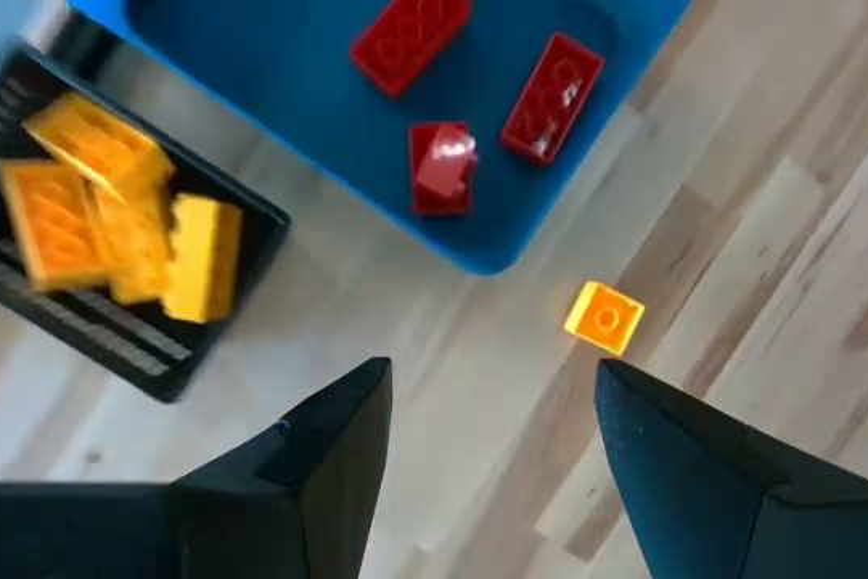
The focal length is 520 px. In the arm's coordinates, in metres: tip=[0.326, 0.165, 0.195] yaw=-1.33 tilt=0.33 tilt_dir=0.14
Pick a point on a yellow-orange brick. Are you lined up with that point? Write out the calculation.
Yellow-orange brick: pixel (605, 316)
Where the gripper would land: (462, 318)
Offset right in the picture ≈ 0.083 m
Offset up in the picture ≈ 0.001 m
Picture right, in the arm's axes = (cos(yaw), sin(yaw)) = (cos(-1.33), sin(-1.33)) = (0.238, -0.971)
Picture up, in the arm's axes = (-sin(yaw), cos(yaw)) = (0.971, 0.238)
Move = offset right * picture right + offset up * picture up = 0.083 * (0.238, -0.971) + 0.001 * (0.971, 0.238) = (0.021, -0.080) m
New position = tip + move = (0.326, 0.165) + (0.021, -0.080) = (0.347, 0.085) m
Length of the move = sqrt(0.021^2 + (-0.080)^2) = 0.083 m
Lined up (within 0.02 m)? 0.083 >= 0.02, so no
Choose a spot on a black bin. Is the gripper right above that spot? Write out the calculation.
Black bin: pixel (179, 362)
Where the gripper would land: (462, 318)
Offset right in the picture ≈ -0.157 m
Offset up in the picture ≈ -0.021 m
Picture right, in the arm's axes = (cos(yaw), sin(yaw)) = (cos(-1.33), sin(-1.33)) = (0.238, -0.971)
Picture up, in the arm's axes = (-sin(yaw), cos(yaw)) = (0.971, 0.238)
Move = offset right * picture right + offset up * picture up = -0.157 * (0.238, -0.971) + (-0.021) * (0.971, 0.238) = (-0.058, 0.147) m
New position = tip + move = (0.326, 0.165) + (-0.058, 0.147) = (0.268, 0.312) m
Length of the move = sqrt((-0.058)^2 + 0.147^2) = 0.158 m
Lined up (within 0.02 m)? 0.158 >= 0.02, so no
